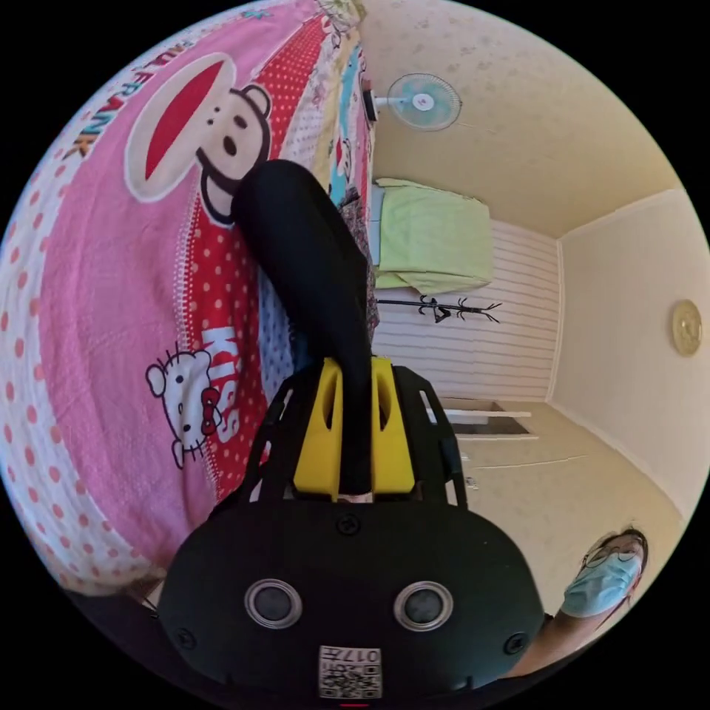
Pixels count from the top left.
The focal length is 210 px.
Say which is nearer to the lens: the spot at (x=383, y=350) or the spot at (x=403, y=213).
The spot at (x=403, y=213)
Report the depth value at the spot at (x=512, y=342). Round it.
About 195 centimeters
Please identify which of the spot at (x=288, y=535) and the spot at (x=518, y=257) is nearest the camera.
The spot at (x=288, y=535)
